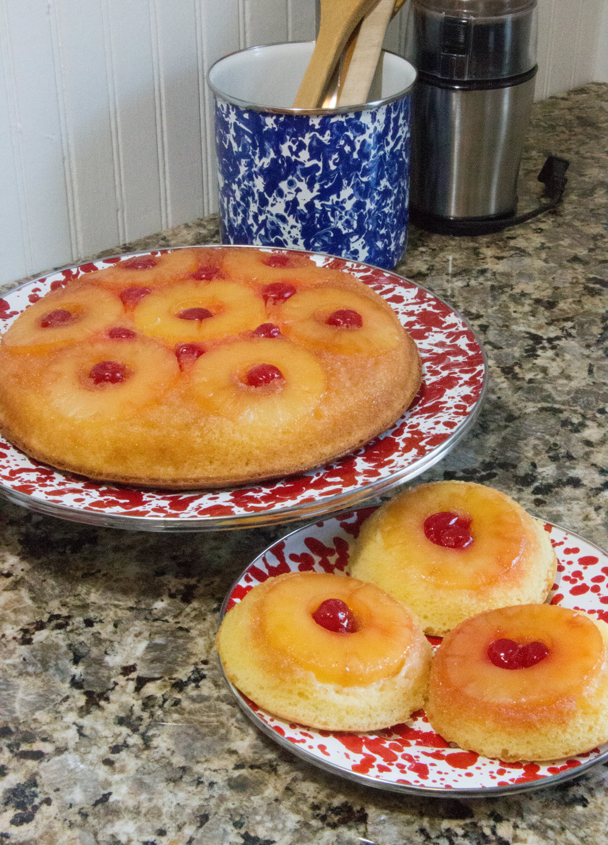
Taking depth into account, what's the distance between the blue and white splatter crock at (310, 159) and the spot at pixel (416, 544)?
(A) 36.0 cm (B) 18.8 cm
Answer: A
Taking depth into account, what's the distance between the spot at pixel (402, 536) and the spot at pixel (0, 452)?
(A) 40.3 cm (B) 14.8 cm (C) 24.5 cm
Answer: C
Of the blue and white splatter crock at (310, 159) and the spot at pixel (0, 452), which sits deeper in the scene?
(A) the blue and white splatter crock at (310, 159) (B) the spot at pixel (0, 452)
Answer: A
